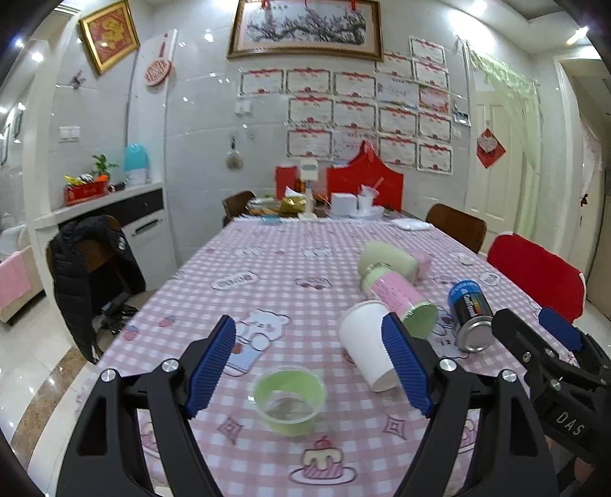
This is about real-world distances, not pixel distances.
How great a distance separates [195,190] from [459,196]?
177.1 cm

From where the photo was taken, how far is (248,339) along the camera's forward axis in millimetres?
292

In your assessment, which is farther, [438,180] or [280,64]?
[438,180]

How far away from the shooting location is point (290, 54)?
3.367 feet

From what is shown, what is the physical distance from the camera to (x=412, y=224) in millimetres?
823

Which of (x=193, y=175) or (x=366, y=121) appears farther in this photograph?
(x=193, y=175)

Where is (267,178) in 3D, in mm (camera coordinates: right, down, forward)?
(-233, -456, 1326)

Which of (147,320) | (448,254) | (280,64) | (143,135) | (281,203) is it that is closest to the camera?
(147,320)

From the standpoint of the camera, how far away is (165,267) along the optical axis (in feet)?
4.551

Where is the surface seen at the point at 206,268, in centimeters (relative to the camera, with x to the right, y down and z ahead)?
(-21.9, 2.9, 47.7)

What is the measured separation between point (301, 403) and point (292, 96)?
142.6 centimetres

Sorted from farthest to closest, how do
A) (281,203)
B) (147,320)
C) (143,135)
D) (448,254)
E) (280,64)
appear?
1. (143,135)
2. (280,64)
3. (281,203)
4. (448,254)
5. (147,320)

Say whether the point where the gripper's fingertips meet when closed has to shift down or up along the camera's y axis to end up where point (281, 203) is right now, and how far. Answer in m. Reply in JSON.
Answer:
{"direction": "up", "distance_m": 0.253}

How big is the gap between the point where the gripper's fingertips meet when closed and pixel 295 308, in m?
0.241

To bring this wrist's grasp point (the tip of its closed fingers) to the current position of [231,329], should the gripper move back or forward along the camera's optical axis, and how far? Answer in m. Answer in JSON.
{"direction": "back", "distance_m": 0.023}

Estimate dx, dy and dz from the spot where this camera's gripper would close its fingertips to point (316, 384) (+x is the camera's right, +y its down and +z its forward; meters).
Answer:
(0.008, 0.081, 0.060)

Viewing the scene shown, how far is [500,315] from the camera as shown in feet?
0.333

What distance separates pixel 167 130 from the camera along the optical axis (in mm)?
1179

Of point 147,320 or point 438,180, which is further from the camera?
point 438,180

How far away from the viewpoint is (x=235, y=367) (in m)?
0.244

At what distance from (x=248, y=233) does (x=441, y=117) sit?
1412 mm

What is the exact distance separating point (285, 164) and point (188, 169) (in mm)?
625

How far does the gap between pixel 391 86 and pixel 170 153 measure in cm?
145.9

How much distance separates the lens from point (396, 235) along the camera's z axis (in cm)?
74.1

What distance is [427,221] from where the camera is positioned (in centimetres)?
110.2

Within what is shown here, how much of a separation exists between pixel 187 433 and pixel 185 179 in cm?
156.7

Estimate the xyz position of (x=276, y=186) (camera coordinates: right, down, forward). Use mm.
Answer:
(-161, -361, 1193)
